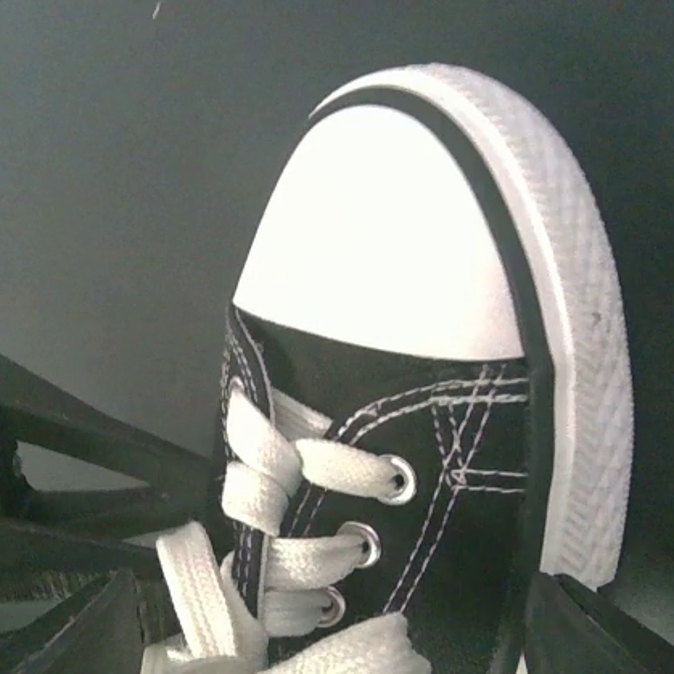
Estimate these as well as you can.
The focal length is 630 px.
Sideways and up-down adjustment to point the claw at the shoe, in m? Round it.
Needs 0.02m right and 0.02m up to point at the shoe.
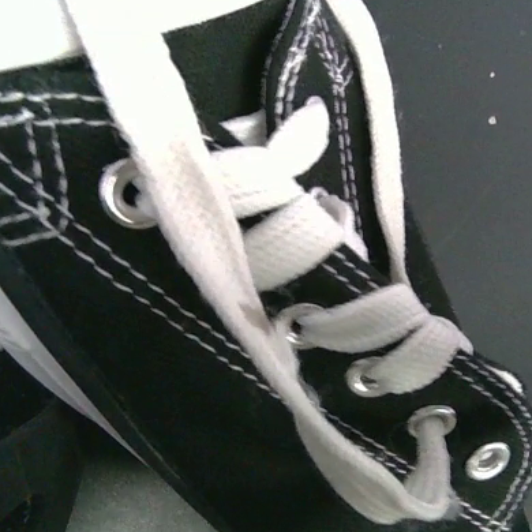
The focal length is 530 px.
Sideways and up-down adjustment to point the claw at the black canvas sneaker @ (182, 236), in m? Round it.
Needs 0.02m left and 0.04m up to point at the black canvas sneaker @ (182, 236).
